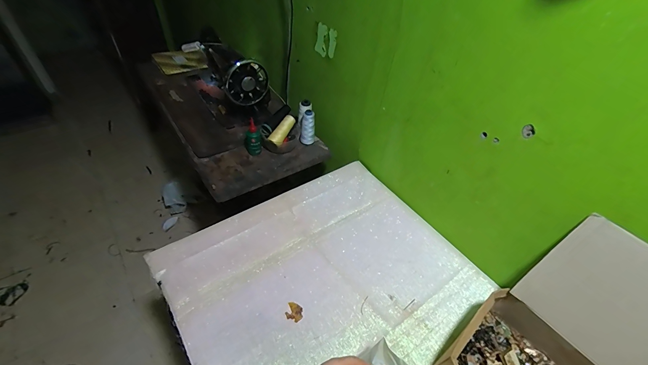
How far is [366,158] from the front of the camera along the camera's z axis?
901 millimetres

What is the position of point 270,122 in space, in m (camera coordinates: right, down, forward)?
(-0.161, -0.182, 0.900)

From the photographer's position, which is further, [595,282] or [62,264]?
[62,264]

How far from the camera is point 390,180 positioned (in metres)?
0.855

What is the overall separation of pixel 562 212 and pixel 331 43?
26.03 inches

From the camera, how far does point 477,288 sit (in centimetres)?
65.1

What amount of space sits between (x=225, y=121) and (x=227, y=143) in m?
0.104

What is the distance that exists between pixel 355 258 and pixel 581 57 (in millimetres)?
526

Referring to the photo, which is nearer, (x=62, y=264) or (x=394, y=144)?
(x=394, y=144)

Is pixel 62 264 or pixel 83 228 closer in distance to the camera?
pixel 62 264

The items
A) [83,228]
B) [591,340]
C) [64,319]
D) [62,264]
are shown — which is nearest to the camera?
[591,340]

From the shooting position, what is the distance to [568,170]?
1.584 feet

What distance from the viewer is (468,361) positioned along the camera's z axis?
493mm

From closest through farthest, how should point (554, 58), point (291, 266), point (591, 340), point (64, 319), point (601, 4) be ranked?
point (601, 4)
point (554, 58)
point (591, 340)
point (291, 266)
point (64, 319)

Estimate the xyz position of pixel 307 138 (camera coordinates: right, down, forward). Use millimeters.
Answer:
(-52, -138, 947)

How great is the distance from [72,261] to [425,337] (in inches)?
61.72

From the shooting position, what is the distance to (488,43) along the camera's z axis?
50.4 cm

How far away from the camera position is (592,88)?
41.4 cm

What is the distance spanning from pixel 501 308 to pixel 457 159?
1.019 feet

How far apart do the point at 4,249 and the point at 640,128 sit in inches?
85.03

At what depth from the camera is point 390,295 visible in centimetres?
62.9

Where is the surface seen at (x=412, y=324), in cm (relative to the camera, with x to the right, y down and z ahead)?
(17.9, 28.5, 59.4)

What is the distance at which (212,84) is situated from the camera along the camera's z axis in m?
1.124
